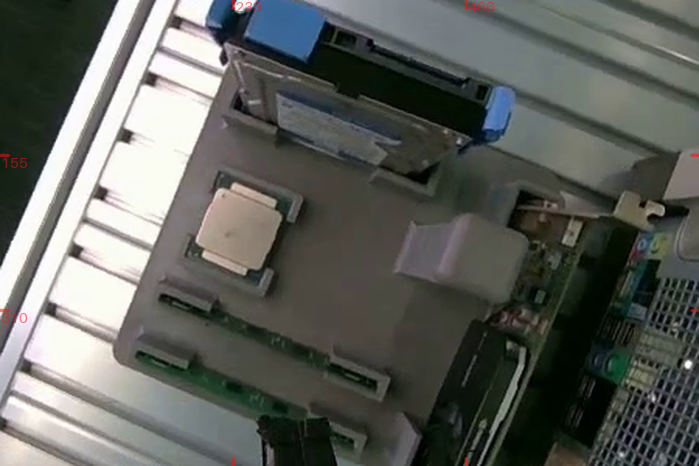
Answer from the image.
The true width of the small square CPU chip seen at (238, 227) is 44 mm.
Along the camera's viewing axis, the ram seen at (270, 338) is 362 mm out.
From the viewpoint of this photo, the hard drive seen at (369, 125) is 261 mm away.
